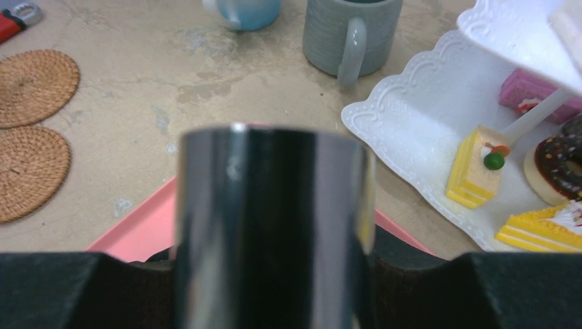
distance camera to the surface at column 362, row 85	32.7 cm
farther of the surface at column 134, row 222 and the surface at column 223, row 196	the surface at column 134, row 222
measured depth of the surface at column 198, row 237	7.3 cm
